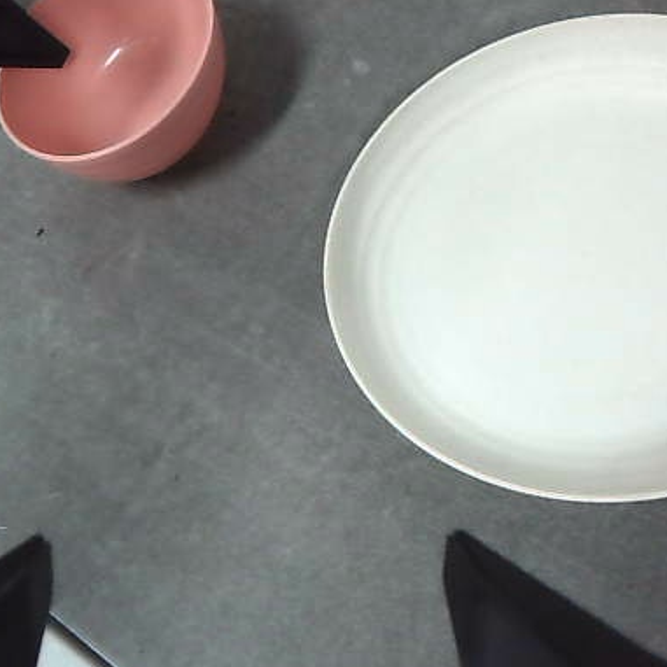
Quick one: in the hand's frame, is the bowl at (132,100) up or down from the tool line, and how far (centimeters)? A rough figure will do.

It's 5 centimeters up in the gripper's frame.

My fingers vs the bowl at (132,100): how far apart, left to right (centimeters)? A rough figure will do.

6 centimeters left, roughly.

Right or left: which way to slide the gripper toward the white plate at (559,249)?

From what I can see, right.

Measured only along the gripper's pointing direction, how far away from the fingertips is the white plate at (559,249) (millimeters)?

Still 210 millimeters.

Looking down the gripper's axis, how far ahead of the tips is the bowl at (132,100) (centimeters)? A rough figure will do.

The bowl at (132,100) is 35 centimeters ahead.

